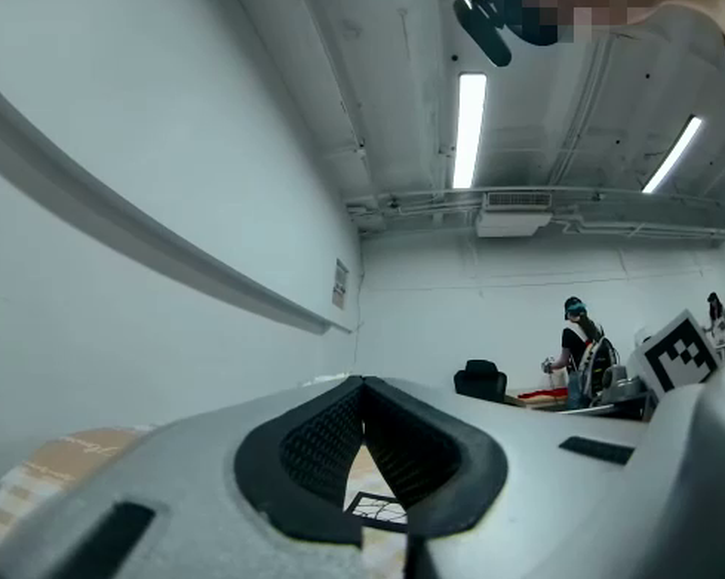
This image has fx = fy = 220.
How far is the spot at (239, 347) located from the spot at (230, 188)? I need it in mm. My estimate is 986 mm.
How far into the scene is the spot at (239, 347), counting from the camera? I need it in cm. 134.5 cm from the camera.
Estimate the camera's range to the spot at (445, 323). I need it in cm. I'd estimate 291.8 cm.
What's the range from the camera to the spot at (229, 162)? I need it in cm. Its depth is about 103.0 cm.
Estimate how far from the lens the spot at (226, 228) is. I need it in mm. Looks like 1071 mm.
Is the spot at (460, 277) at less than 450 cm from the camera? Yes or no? Yes.
